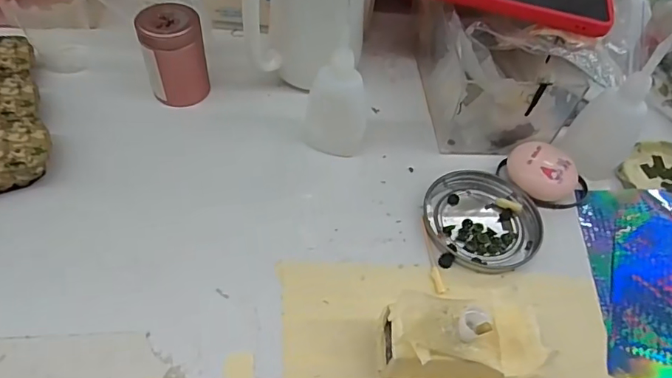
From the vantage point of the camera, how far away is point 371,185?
1.141ft

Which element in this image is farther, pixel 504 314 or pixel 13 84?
pixel 13 84

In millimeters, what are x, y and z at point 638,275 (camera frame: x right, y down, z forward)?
(197, 56, 314)

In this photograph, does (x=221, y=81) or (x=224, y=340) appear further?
(x=221, y=81)

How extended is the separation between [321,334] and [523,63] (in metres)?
0.281

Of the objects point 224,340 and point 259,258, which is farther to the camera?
point 259,258

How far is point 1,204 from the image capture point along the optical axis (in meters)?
0.314

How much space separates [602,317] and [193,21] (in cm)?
34.0

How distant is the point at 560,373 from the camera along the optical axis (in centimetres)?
27.4

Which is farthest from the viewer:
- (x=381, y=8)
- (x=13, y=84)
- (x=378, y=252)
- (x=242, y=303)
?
(x=381, y=8)

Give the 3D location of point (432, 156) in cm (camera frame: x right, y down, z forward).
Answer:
(7.4, -2.5, 36.8)

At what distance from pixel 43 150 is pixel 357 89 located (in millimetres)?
213

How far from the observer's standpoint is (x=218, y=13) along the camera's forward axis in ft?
1.447

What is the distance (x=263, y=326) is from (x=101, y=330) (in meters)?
0.090

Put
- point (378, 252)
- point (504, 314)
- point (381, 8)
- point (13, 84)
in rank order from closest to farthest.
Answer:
1. point (504, 314)
2. point (378, 252)
3. point (13, 84)
4. point (381, 8)

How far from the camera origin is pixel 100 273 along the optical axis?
0.290m

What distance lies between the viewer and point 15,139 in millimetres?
318

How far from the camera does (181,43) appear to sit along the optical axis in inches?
13.64

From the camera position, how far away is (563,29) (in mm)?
365

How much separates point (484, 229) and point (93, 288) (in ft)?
0.819

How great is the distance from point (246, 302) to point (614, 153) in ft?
0.934

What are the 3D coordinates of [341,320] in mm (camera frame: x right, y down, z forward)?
(3, 77, 282)

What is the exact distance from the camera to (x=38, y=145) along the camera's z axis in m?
0.321
